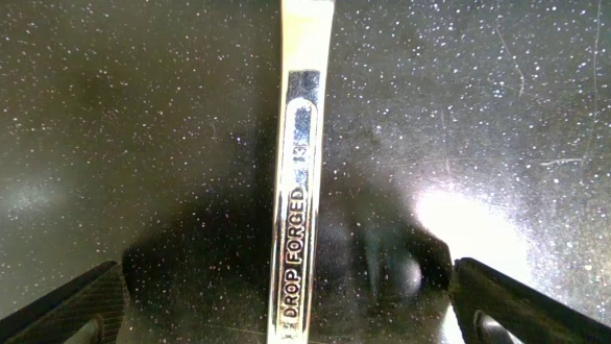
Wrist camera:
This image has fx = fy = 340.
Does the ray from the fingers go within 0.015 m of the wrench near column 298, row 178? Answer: No
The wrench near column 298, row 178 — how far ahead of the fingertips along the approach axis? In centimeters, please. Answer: Roughly 1.3 cm.
